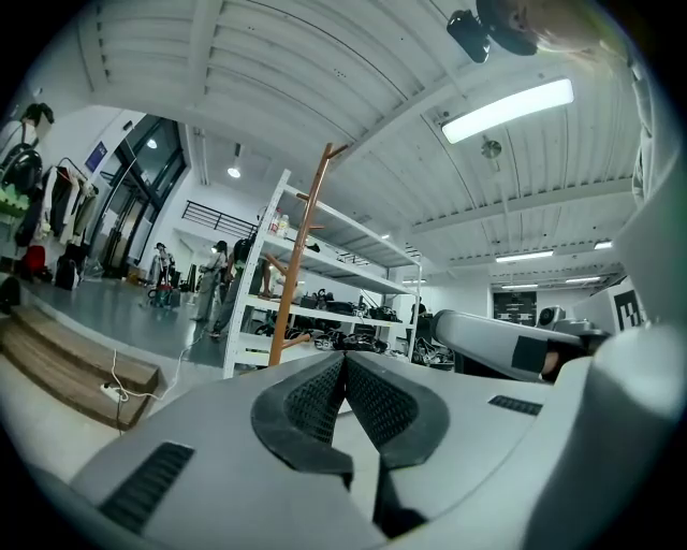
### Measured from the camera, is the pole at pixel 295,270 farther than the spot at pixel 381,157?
No

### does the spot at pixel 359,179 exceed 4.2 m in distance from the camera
No

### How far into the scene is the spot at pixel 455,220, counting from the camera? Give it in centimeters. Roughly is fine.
The camera is 229 cm from the spot at pixel 455,220.

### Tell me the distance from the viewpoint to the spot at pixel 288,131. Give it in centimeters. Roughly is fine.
Its depth is about 144 cm.

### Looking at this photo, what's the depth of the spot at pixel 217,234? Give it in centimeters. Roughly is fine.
The spot at pixel 217,234 sits about 487 cm away.

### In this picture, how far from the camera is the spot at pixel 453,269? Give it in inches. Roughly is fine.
Its depth is about 167 in.

